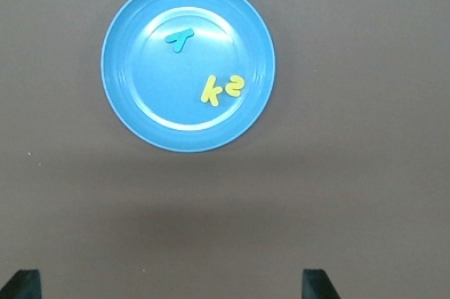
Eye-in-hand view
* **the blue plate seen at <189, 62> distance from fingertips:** 14.8in
